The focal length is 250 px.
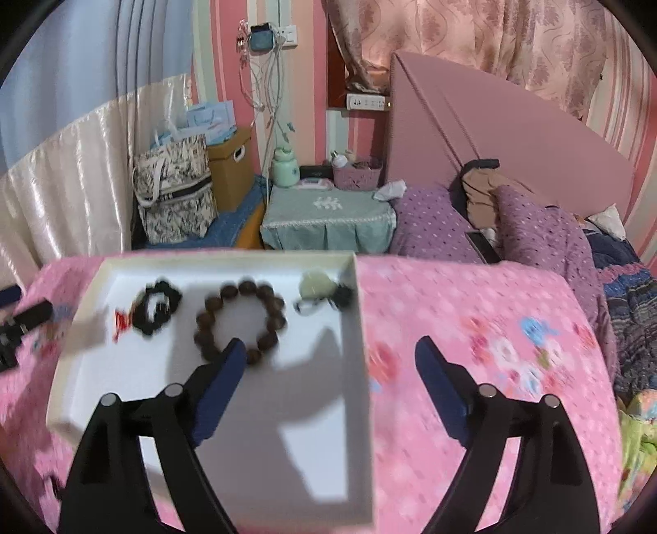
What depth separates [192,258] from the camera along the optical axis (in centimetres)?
24.9

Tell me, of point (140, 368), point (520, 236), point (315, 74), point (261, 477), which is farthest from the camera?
point (315, 74)

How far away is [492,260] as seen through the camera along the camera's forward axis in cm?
65.9

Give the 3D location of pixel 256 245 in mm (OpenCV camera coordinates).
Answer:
(-255, -86, 859)

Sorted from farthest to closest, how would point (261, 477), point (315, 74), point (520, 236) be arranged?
point (315, 74), point (520, 236), point (261, 477)

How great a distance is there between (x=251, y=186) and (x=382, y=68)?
0.741 m

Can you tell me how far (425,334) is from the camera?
21.7 centimetres

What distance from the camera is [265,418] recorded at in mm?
174

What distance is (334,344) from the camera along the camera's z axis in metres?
0.220

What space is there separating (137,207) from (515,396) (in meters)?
1.002

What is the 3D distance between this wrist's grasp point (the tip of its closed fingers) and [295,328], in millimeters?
108

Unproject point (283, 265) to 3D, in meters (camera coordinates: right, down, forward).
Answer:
(-0.046, -0.005, 0.257)

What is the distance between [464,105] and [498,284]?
818 millimetres

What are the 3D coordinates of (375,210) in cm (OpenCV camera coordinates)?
(16.4, -21.3, 87.6)

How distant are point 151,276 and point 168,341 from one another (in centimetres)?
10.1

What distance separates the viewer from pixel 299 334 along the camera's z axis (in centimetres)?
22.6

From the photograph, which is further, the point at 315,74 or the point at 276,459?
the point at 315,74

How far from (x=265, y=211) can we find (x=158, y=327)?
807 millimetres

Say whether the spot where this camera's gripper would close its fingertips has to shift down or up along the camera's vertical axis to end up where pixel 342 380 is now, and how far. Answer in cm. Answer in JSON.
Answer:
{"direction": "down", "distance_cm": 5.6}

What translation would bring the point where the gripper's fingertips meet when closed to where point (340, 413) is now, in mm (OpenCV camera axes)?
(8, 78, 50)

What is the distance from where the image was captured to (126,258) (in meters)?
0.245

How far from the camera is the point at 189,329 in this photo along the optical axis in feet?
0.734

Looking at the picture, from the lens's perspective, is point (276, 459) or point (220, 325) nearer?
point (276, 459)

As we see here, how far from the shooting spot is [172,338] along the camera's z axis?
21.5cm

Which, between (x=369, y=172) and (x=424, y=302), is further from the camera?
(x=369, y=172)

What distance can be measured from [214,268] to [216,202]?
2.198 feet

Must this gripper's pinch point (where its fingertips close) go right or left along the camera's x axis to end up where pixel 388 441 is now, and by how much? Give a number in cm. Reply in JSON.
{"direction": "right", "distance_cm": 4.5}
